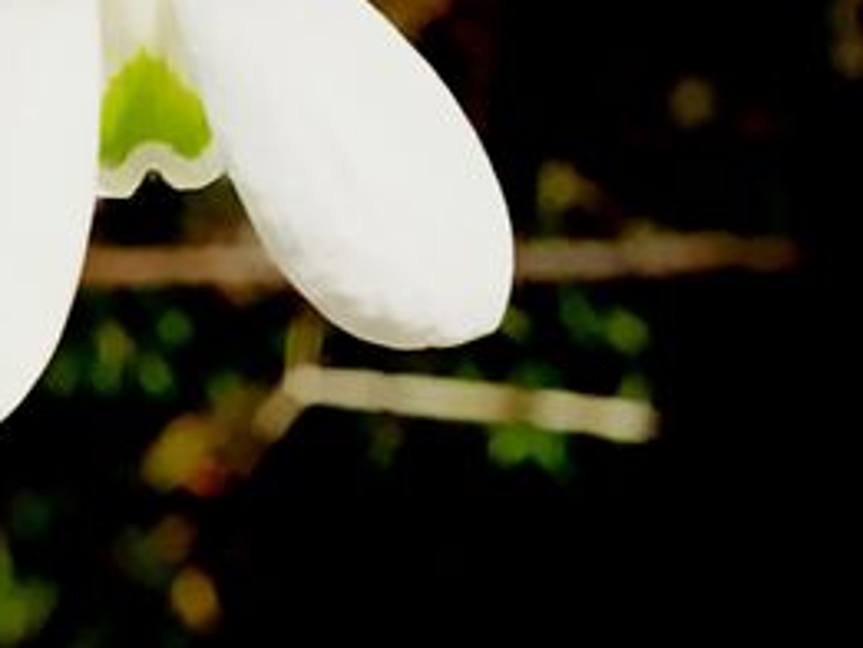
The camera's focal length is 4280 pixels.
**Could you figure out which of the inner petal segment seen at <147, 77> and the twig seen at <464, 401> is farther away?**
The twig.

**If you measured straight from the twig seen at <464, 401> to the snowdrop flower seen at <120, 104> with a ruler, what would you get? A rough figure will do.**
3 inches.

